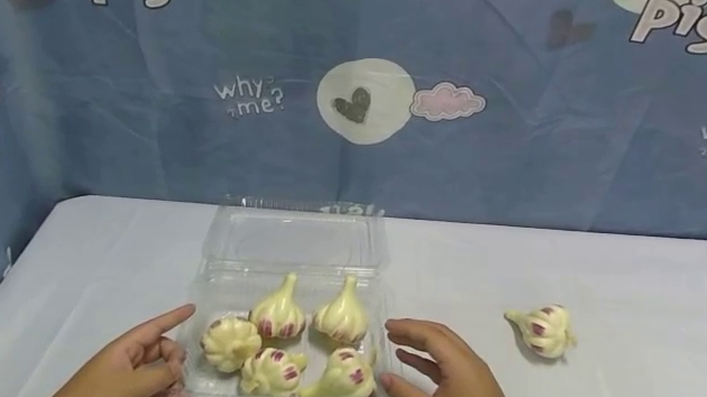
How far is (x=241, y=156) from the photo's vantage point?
0.726m

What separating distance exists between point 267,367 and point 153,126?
1.230ft

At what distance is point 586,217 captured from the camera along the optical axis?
796mm

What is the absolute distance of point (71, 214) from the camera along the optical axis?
72.1 centimetres

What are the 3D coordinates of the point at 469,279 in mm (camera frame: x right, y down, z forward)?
(148, 115, 713)

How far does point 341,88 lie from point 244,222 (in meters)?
0.253

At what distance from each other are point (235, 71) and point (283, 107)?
7.7 cm

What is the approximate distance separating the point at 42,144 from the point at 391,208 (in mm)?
489

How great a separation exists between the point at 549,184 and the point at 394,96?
0.877 ft

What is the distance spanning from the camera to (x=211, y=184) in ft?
2.458

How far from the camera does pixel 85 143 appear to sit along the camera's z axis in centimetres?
71.6

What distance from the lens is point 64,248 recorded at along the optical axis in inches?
27.15

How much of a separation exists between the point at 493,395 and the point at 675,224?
1.682 ft

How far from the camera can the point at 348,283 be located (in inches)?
23.91

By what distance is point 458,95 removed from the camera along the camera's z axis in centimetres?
68.0

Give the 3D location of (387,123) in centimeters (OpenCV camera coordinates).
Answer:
(4.3, -10.7, 69.4)

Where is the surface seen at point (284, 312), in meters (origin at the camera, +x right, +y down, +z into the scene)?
(-0.075, 0.135, 0.588)

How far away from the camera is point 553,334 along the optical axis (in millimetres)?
612
